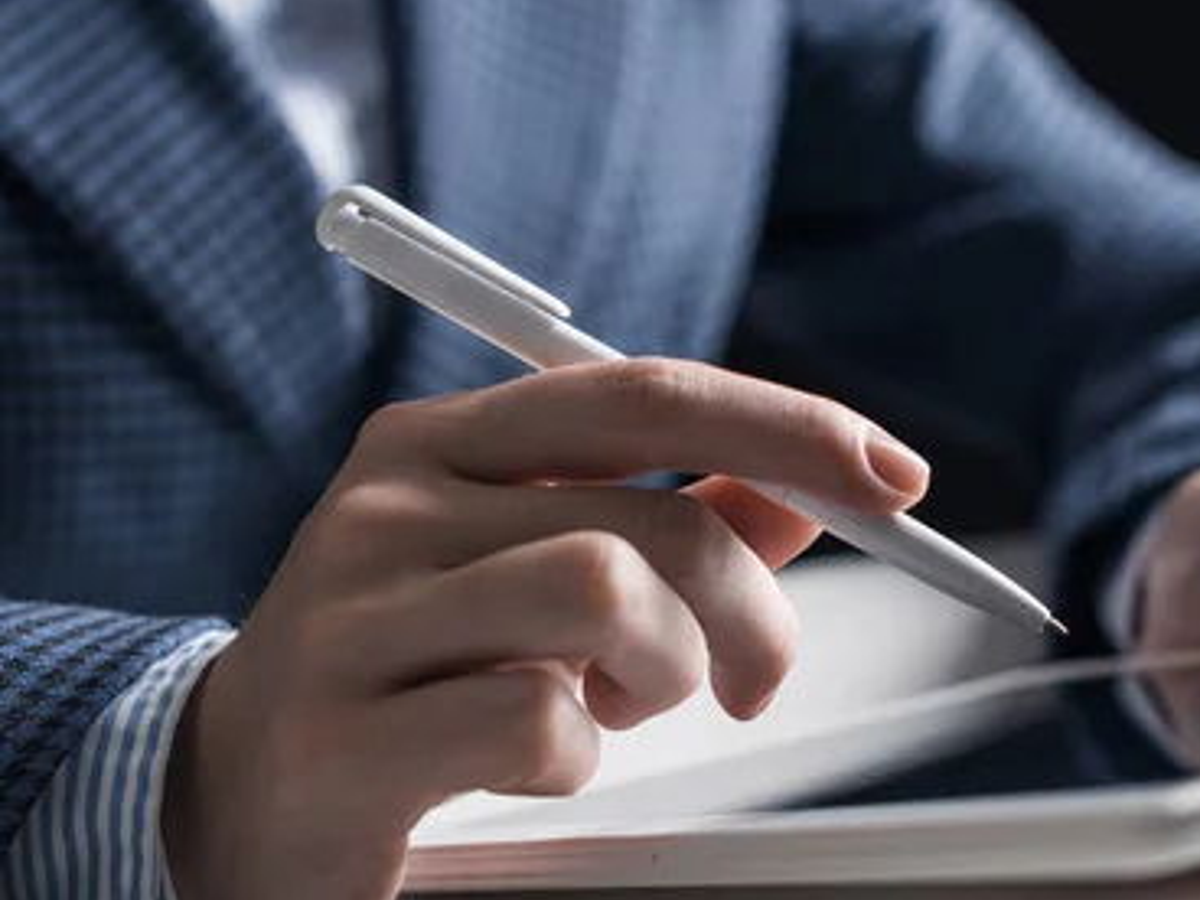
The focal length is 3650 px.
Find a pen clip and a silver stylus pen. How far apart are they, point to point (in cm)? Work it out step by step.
Pen clip: pixel (422, 242), depth ≈ 58.8 cm
Silver stylus pen: pixel (562, 344), depth ≈ 59.5 cm
Gap in the image plane ≈ 2.7 cm
Depth gap = 59.5 − 58.8 = 0.7 cm
Distance = √(gap in the image plane² + depth gap²) = √(2.7² + 0.7²) = 2.8 cm
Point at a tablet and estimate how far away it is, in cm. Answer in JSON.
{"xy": [1165, 758], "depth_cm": 53.8}
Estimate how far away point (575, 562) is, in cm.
54.6
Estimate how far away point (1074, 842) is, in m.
0.46
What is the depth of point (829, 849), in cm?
49.5
